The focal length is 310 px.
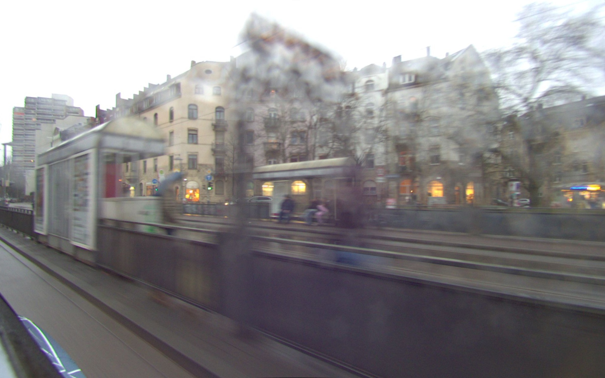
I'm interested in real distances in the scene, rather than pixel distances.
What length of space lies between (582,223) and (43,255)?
45.9ft

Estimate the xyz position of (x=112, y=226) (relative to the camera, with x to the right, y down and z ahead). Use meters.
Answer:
(-3.18, 0.65, 5.41)

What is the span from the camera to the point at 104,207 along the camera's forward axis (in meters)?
5.75

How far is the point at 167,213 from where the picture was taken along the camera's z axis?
5599 millimetres

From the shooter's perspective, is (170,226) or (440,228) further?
(440,228)

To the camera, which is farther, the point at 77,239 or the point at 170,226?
the point at 77,239

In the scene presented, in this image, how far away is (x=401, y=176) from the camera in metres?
20.8

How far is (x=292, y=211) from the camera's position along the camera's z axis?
14882 mm

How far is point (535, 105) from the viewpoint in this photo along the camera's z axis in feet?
56.6

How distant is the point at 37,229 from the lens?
894 cm

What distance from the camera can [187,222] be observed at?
571 cm

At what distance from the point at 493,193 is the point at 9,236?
4770 cm

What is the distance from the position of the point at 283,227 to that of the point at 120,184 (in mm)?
8267

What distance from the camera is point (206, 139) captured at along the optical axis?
44.4m

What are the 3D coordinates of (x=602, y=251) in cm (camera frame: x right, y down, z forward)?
(706, 143, 727)

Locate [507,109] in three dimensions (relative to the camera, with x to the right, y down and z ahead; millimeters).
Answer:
(13609, -4943, 20434)

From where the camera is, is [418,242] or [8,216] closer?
[418,242]

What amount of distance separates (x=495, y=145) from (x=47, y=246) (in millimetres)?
48547

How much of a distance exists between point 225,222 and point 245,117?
14742mm

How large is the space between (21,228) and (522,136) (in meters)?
26.8

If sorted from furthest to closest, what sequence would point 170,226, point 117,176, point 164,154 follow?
point 164,154
point 117,176
point 170,226

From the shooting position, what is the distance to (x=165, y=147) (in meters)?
6.86

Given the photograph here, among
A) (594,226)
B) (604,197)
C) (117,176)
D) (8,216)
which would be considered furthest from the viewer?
(604,197)
